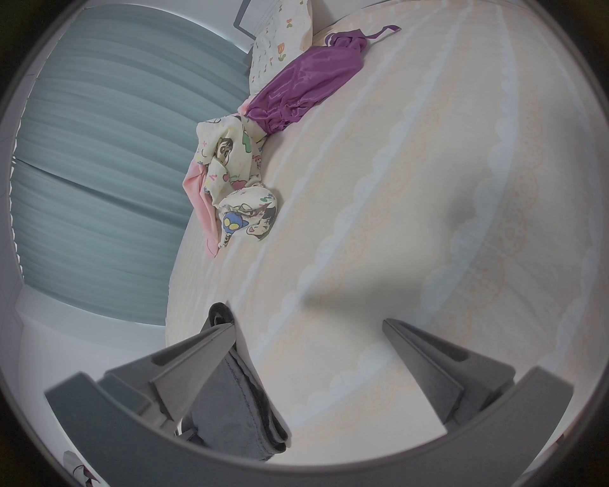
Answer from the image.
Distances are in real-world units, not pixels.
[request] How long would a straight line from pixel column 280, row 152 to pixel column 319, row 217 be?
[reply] 16.4 cm
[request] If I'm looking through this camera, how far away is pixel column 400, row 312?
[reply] 7.9 cm
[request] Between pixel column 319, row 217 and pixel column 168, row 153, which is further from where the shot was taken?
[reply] pixel column 168, row 153
